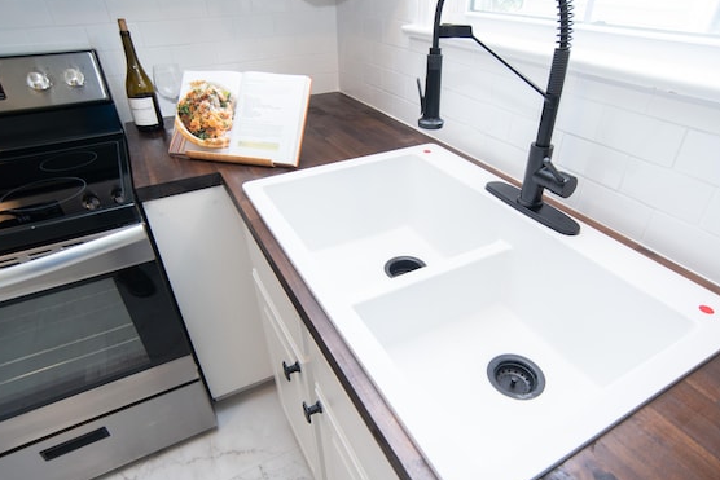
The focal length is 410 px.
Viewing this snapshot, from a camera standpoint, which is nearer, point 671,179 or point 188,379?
point 671,179

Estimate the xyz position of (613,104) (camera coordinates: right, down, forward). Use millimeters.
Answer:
(476, -255, 779)

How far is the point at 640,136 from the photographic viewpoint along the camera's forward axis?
75 cm

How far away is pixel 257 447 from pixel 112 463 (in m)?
0.46

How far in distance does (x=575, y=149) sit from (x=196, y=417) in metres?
1.38

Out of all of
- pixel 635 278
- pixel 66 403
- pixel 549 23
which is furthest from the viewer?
pixel 66 403

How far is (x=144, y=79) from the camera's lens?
133 cm

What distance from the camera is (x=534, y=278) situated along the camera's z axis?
84 centimetres

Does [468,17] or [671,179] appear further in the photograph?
[468,17]

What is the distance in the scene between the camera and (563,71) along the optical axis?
72 centimetres

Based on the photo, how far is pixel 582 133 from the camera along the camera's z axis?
0.85m

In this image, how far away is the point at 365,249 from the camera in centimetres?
112

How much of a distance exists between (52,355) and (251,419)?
2.39ft

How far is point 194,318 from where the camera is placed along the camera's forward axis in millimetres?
1279

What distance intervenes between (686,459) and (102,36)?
1.74 meters

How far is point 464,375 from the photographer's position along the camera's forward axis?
747 mm

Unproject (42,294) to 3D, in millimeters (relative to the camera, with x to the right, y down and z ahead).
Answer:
(-712, 122, 908)

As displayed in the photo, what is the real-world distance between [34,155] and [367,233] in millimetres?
998

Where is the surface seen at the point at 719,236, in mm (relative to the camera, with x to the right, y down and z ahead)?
(591, -6, 679)

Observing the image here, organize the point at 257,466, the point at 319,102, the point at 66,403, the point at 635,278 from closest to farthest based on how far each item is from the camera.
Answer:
the point at 635,278 < the point at 66,403 < the point at 257,466 < the point at 319,102

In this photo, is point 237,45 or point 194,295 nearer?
point 194,295

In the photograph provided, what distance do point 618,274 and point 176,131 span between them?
3.68 ft

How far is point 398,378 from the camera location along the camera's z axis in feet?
1.69
